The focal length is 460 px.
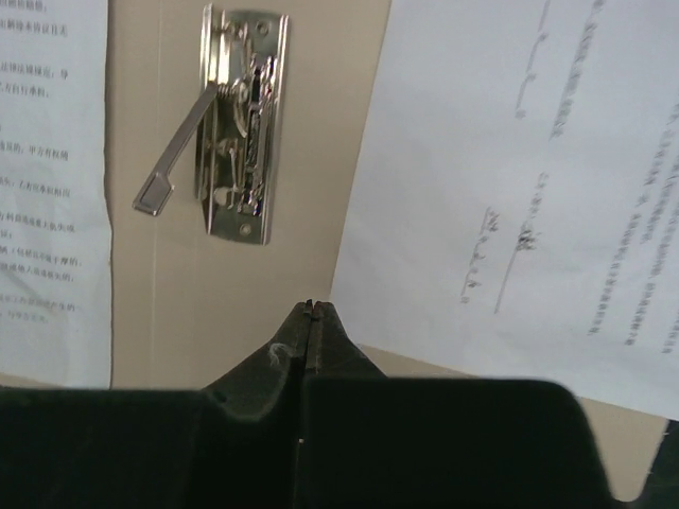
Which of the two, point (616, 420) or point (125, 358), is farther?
point (125, 358)

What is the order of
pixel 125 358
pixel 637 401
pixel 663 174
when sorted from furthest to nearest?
pixel 125 358 → pixel 637 401 → pixel 663 174

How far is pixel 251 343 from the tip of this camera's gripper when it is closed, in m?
0.09

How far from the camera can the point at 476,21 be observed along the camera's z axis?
0.18 m

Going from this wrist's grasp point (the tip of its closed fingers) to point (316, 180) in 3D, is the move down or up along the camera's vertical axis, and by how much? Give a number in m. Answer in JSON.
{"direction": "up", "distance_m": 0.052}

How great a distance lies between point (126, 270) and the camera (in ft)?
0.74

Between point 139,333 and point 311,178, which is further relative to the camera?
point 139,333

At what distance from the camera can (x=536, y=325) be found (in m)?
0.21

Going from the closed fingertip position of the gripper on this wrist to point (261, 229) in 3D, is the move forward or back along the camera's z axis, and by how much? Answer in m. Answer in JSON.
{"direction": "forward", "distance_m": 0.064}

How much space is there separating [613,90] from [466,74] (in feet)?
0.19

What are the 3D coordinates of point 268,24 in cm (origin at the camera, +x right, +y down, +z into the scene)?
(-2.9, -9.5, 19.0)

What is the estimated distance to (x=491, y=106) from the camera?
0.618 feet

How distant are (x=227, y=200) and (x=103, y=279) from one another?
0.08 meters

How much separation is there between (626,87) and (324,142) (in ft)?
0.40

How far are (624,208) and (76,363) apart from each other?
27.6 centimetres

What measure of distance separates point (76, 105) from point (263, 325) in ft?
0.43

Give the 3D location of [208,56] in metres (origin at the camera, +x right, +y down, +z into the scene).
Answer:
(-0.056, -0.084, 0.195)

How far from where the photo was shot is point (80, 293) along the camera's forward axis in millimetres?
231

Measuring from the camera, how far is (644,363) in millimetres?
208

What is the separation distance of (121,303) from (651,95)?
0.835ft

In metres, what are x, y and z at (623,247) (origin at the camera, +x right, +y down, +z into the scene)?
(0.121, -0.003, 0.196)

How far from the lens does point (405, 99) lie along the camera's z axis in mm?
191

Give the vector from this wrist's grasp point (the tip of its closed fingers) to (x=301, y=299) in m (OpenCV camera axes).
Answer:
(-0.009, 0.002, 0.071)

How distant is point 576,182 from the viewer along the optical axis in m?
0.19

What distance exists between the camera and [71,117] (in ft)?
0.68

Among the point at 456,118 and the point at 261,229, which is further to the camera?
the point at 261,229

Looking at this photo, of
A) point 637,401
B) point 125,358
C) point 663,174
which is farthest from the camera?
point 125,358
